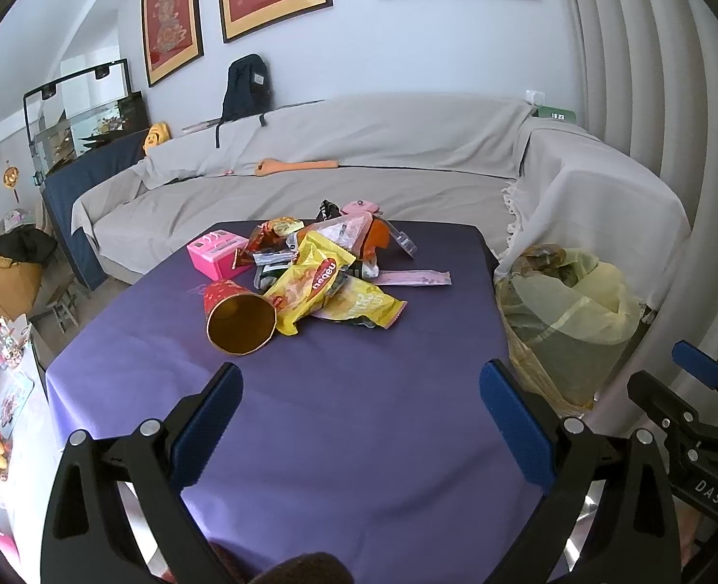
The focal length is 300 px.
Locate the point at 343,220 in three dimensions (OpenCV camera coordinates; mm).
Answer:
(-19, -86, 349)

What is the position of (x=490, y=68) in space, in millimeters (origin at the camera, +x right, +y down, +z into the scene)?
(542, -911, 867)

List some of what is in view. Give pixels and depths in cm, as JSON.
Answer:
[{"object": "pink box", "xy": [216, 254], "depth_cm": 40.0}, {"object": "dark backpack", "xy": [243, 88], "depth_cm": 114.8}, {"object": "red paper cup", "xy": [239, 320], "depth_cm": 30.0}, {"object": "bin", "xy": [561, 315], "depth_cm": 28.6}, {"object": "purple table", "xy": [343, 411], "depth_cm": 22.7}, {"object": "grey cover", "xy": [363, 179], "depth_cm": 88.7}]

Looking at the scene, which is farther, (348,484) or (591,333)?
(591,333)

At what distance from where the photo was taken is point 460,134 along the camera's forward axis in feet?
2.914

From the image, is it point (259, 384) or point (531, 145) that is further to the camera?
point (531, 145)

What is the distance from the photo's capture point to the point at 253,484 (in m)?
0.175

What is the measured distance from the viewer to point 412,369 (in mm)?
258

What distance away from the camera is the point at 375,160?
104.6cm

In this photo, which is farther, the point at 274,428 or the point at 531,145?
the point at 531,145

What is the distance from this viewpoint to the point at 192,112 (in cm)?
146.9

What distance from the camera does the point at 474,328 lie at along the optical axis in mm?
291

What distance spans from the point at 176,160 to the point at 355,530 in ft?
6.513

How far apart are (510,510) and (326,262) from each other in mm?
303

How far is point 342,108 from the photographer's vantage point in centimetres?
100.2

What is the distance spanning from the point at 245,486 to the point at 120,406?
7.17 inches

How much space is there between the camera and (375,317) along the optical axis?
0.301m

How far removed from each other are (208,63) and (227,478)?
79.68 inches
